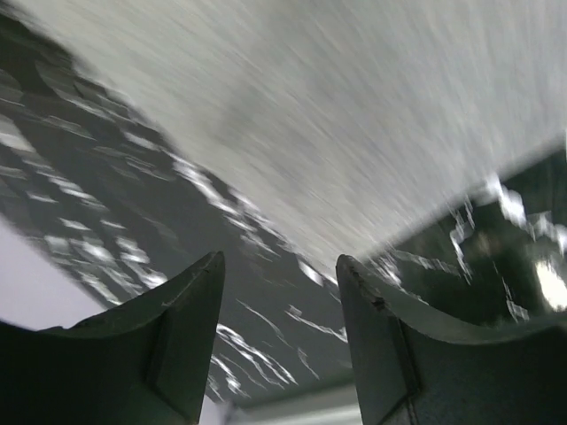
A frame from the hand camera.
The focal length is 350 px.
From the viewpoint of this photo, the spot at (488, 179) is 151 millimeters away.
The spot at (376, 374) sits 90 millimeters from the camera.
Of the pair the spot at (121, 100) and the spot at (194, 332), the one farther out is the spot at (121, 100).
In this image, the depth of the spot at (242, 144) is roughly 184 millimeters.
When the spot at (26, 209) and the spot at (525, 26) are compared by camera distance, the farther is the spot at (26, 209).
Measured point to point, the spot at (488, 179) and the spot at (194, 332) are 136 millimeters apart.
